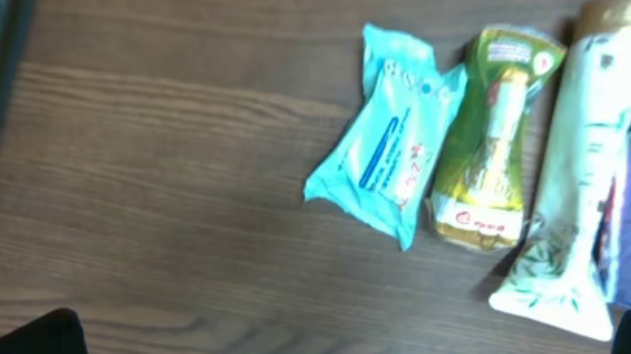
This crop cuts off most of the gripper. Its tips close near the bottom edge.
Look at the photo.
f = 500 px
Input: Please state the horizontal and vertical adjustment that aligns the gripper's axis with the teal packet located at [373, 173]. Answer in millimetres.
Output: Shift 22 mm right and 76 mm down.
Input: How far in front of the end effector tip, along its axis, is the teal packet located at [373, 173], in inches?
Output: Approximately 8.4 in.
